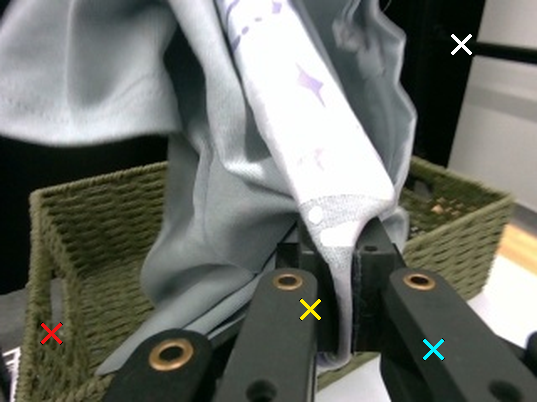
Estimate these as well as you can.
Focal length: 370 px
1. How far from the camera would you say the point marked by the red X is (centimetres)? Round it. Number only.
25
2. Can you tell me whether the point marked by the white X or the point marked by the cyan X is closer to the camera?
point marked by the cyan X
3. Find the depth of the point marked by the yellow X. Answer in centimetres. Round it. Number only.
6
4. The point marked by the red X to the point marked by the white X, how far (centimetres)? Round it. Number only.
134
